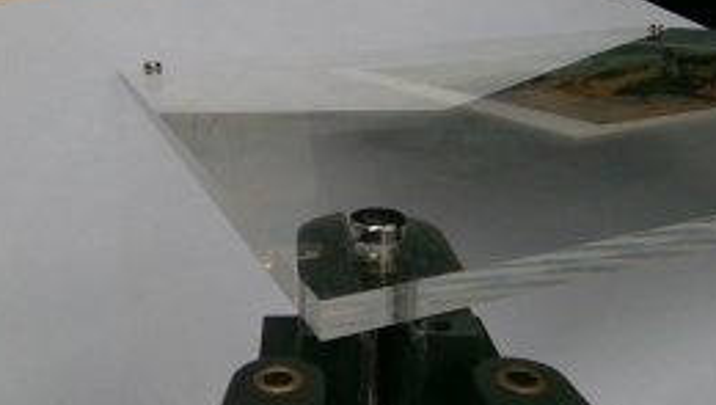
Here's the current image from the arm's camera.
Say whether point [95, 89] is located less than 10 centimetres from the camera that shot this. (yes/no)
No
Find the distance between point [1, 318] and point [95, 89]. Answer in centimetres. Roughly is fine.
13 centimetres
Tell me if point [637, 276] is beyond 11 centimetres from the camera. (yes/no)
Yes
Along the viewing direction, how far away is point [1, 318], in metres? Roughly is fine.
0.17 metres
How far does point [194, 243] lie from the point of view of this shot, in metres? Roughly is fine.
0.20 metres
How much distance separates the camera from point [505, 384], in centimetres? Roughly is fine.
7 centimetres
